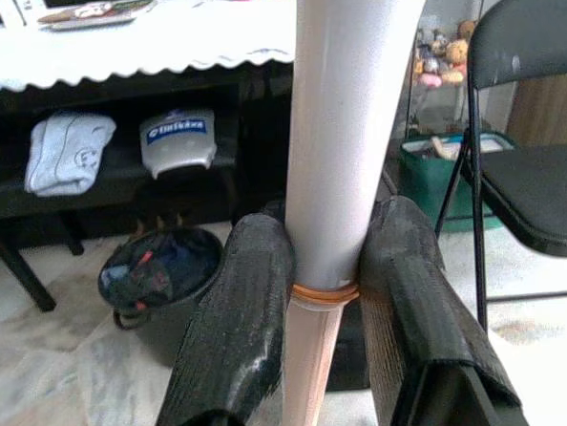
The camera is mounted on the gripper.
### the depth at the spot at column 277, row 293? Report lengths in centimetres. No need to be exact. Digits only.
7

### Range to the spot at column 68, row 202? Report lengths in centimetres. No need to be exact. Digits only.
97

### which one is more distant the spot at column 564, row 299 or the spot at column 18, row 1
spot at column 564, row 299

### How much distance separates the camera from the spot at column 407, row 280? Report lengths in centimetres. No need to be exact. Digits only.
7

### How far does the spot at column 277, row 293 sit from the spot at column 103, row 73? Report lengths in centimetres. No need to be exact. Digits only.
97

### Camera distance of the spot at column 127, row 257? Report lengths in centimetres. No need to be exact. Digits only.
97

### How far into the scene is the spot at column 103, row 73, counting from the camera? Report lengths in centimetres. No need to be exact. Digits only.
89

